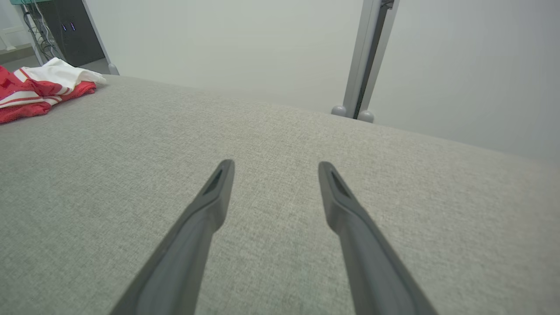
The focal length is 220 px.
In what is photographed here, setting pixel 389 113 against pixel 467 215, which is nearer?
pixel 467 215

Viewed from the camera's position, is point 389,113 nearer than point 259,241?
No

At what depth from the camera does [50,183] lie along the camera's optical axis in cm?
17.6

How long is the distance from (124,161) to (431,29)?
53.3 centimetres

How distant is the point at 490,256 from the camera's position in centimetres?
13.1

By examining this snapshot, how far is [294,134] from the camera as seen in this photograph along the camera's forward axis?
24.0cm

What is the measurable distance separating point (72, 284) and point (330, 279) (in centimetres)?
15.0

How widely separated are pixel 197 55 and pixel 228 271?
2.280ft

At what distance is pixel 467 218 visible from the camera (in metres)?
0.154

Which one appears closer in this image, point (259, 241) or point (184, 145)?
point (259, 241)

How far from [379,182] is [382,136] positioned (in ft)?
0.292

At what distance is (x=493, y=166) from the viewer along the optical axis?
0.208m

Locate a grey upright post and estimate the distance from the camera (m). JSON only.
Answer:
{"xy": [365, 56], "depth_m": 0.472}

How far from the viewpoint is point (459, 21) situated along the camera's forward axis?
36.6 cm

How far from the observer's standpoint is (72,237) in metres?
0.139

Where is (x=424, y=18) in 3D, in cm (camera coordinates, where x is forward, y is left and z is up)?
(38.6, -27.1, 25.5)

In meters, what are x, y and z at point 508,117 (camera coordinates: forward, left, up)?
(0.410, -0.465, 0.076)

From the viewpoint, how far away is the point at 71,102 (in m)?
0.312

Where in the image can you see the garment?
[40,87]
